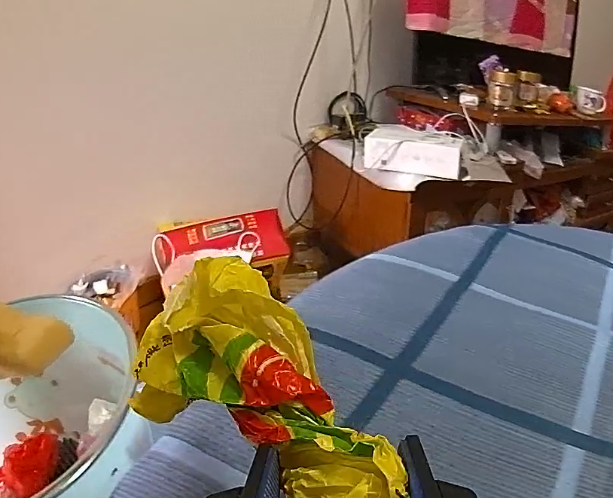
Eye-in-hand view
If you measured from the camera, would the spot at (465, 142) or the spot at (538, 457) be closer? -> The spot at (538, 457).
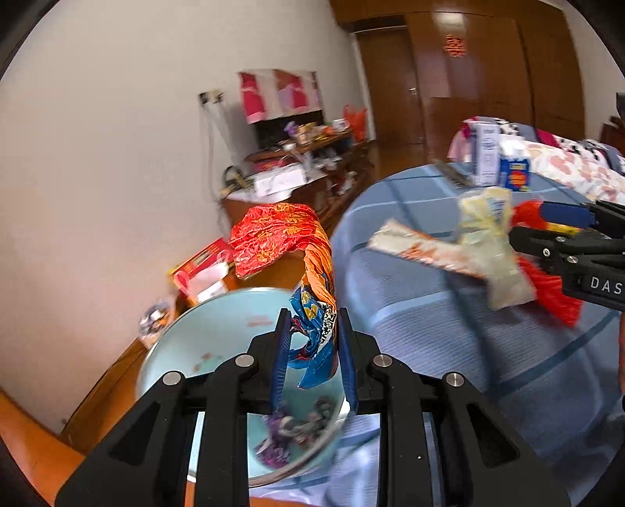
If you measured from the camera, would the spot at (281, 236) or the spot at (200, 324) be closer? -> The spot at (281, 236).
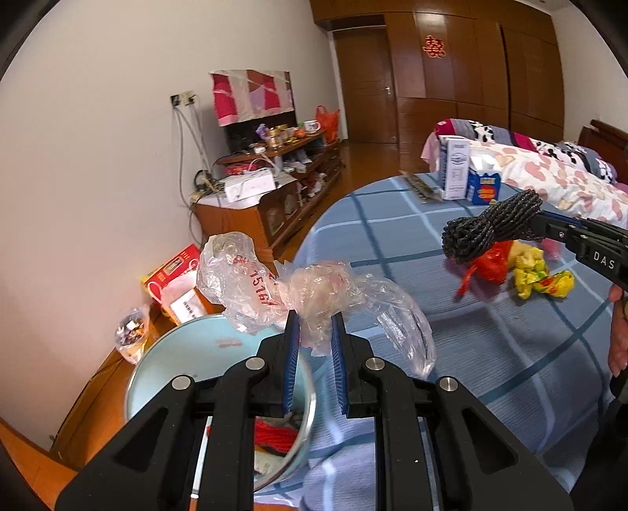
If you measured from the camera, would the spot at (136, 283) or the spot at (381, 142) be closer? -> The spot at (136, 283).
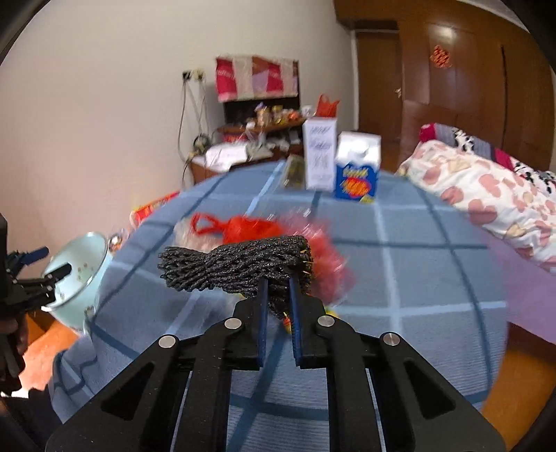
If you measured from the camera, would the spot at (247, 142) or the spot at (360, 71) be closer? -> The spot at (247, 142).
